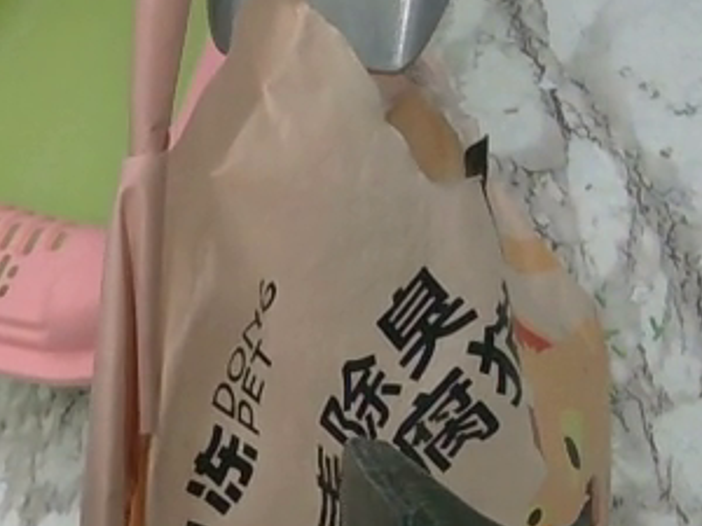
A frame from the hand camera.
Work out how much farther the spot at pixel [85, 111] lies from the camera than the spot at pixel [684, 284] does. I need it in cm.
Roughly 8.5 centimetres
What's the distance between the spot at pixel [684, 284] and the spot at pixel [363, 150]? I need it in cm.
Roughly 27.3 centimetres
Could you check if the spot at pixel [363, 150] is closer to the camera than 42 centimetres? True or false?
True
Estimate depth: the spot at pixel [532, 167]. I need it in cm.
Roughly 47.0 centimetres
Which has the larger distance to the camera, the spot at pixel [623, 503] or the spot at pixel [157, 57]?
The spot at pixel [623, 503]
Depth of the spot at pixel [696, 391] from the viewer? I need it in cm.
Roughly 41.0 centimetres
